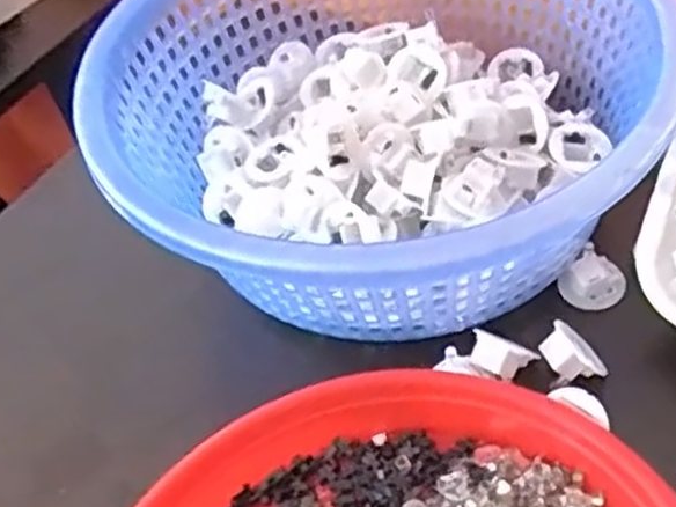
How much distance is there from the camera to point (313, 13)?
0.52 metres

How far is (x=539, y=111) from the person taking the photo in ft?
1.45

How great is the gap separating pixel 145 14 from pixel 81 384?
0.623ft

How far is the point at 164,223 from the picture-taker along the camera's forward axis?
34.0 cm

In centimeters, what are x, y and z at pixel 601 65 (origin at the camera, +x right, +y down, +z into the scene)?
(14.6, -10.4, 45.4)

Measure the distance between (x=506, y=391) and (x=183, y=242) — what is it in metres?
0.15

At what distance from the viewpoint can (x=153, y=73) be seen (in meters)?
0.46

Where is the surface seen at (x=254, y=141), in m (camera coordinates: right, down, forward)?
(-0.045, -0.061, 0.479)

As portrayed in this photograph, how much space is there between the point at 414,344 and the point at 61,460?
17.0 centimetres

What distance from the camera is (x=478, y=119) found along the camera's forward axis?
17.13 inches

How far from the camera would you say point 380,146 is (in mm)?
431

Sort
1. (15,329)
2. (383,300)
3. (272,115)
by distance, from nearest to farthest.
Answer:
(383,300)
(15,329)
(272,115)

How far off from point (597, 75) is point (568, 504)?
0.795 feet

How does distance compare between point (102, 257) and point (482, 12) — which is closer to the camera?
point (102, 257)

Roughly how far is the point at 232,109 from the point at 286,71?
47 mm

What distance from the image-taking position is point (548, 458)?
1.138ft

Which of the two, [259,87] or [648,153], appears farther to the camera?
[259,87]

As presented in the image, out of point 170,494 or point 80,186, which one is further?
point 80,186

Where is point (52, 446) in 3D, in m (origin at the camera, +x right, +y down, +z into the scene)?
(-0.130, 0.089, 0.405)

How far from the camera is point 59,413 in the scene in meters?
0.41

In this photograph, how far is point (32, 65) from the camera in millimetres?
617

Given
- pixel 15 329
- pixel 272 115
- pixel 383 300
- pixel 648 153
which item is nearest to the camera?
pixel 648 153

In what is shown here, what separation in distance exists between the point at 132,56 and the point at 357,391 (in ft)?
0.68
